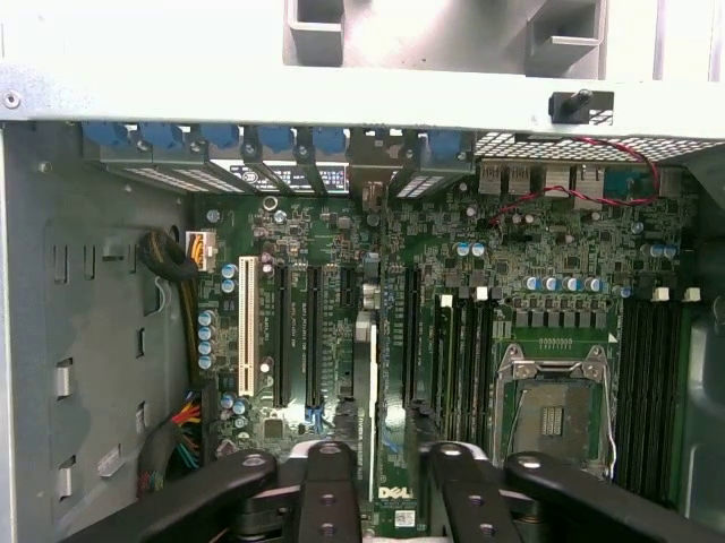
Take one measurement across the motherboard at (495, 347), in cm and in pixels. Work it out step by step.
True size ≈ 29.7 cm
Edge pixels: (203, 375), (661, 332)
Size in the image = √((661 - 203)² + (375 - 332)²) = 460 px
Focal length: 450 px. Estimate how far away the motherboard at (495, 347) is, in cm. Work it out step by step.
Depth = focal length × true size / size in the image = 450 × 29.7 / 460 = 29.1 cm
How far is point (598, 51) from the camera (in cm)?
29.5
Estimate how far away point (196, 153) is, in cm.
16.9
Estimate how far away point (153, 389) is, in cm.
23.9
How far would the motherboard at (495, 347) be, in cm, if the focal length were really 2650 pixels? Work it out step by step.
Depth = focal length × true size / size in the image = 2650 × 29.7 / 460 = 171.1 cm
